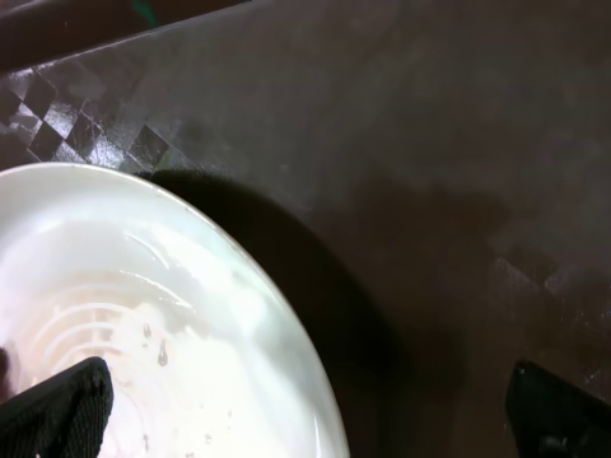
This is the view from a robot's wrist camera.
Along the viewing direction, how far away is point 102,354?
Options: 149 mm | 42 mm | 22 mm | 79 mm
149 mm
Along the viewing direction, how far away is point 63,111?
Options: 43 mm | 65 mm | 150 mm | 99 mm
150 mm
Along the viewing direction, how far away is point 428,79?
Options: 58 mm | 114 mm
114 mm
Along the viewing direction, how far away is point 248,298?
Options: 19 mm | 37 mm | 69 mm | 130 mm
130 mm
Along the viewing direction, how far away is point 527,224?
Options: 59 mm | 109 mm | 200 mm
109 mm
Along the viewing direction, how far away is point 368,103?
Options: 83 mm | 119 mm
119 mm
